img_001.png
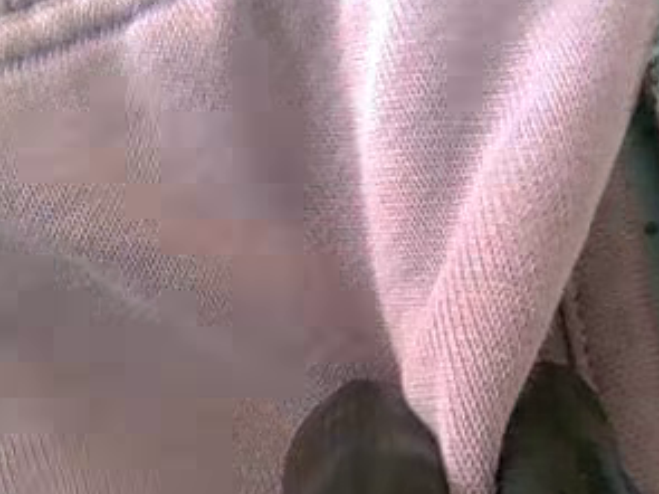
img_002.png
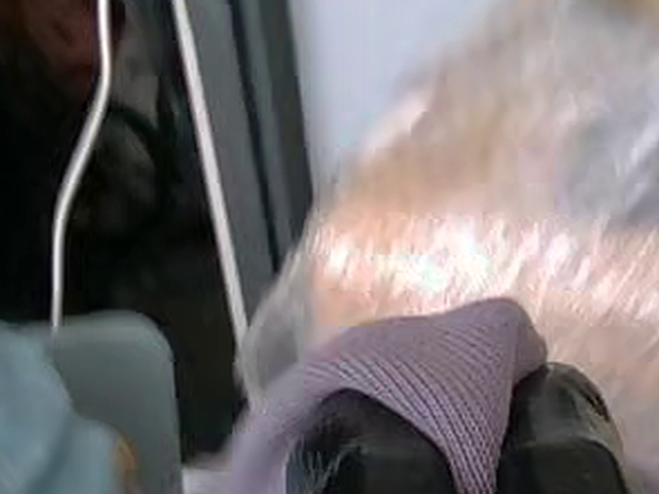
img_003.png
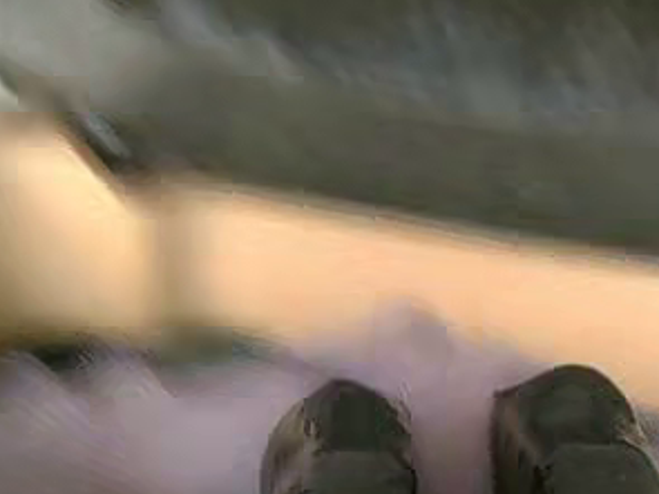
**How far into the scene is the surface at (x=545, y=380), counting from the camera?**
Roughly 9.0 centimeters from the viewpoint.

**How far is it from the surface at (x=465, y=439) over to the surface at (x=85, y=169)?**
roughly 31.2 centimeters

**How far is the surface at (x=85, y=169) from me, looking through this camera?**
37.5 centimeters, roughly.

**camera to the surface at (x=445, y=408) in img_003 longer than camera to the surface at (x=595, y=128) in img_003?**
nope

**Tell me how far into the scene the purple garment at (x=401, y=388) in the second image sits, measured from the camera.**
Depth: 8.1 centimeters.

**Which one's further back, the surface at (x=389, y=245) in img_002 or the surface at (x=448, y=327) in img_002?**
My answer is the surface at (x=389, y=245) in img_002.

